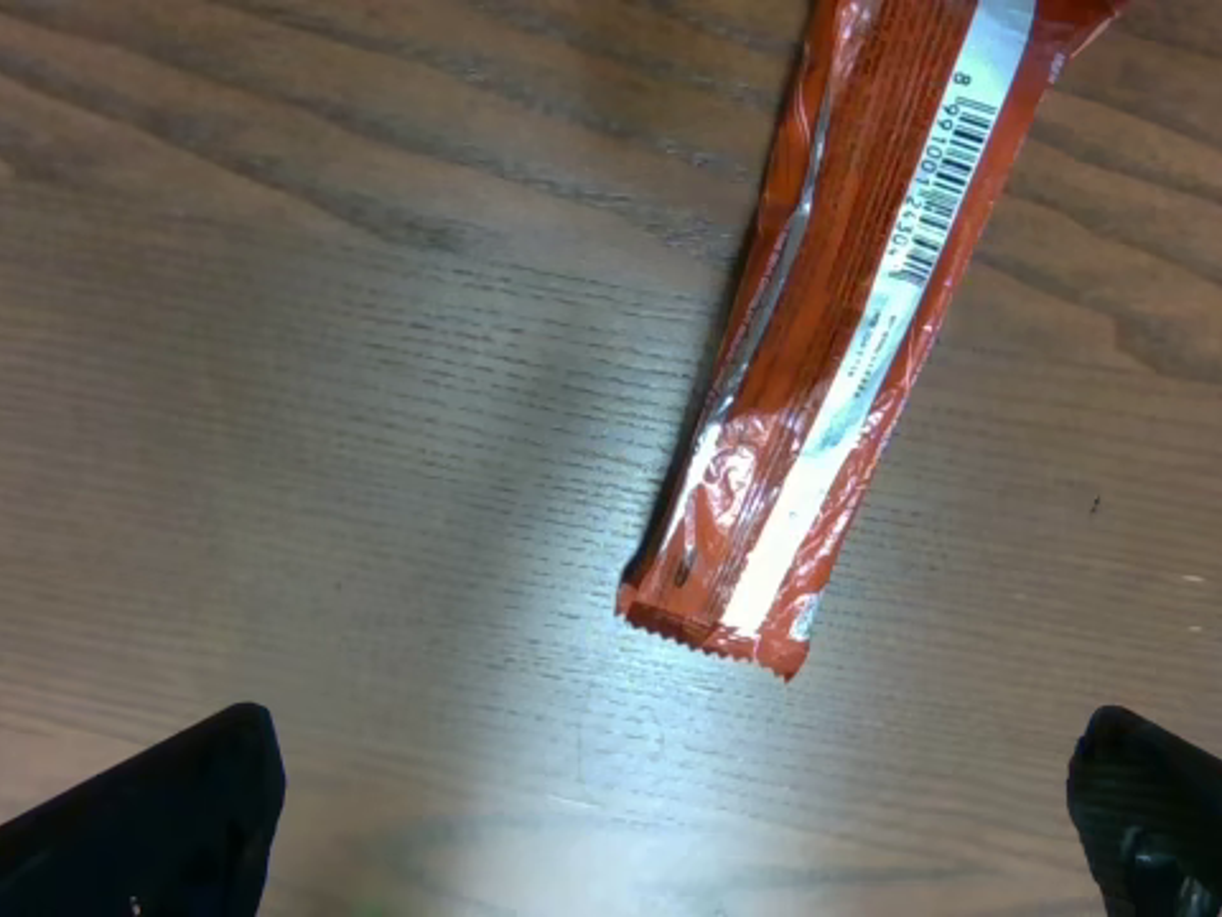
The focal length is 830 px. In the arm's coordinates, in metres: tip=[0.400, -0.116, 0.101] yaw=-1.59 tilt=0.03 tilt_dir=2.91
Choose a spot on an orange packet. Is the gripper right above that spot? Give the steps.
Orange packet: pixel (930, 72)
Where the gripper would land: (673, 380)
Offset right in the picture ≈ 0.042 m
Offset up in the picture ≈ 0.068 m
Picture right, in the arm's axes = (cos(yaw), sin(yaw)) = (cos(-1.59), sin(-1.59)) = (-0.019, -1.000)
Picture up, in the arm's axes = (-sin(yaw), cos(yaw)) = (1.000, -0.019)
Move = offset right · picture right + offset up · picture up = 0.042 · (-0.019, -1.000) + 0.068 · (1.000, -0.019) = (0.067, -0.043) m
New position = tip + move = (0.400, -0.116) + (0.067, -0.043) = (0.467, -0.159) m
Length of the move = √(0.067² + (-0.043)²) = 0.080 m
Lined up (within 0.02 m)? 0.080 ≥ 0.02, so no
